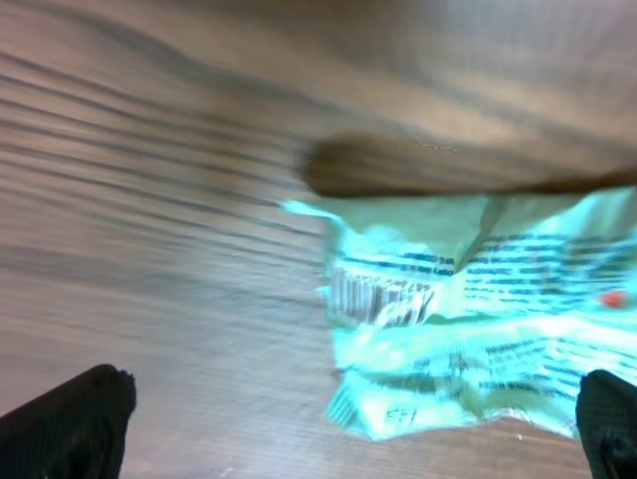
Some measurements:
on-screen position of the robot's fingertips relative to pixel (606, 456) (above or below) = Above.
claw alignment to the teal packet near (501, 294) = 4 cm right and 0 cm up.
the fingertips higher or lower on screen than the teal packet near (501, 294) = Lower.
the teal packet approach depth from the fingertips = 3 cm.
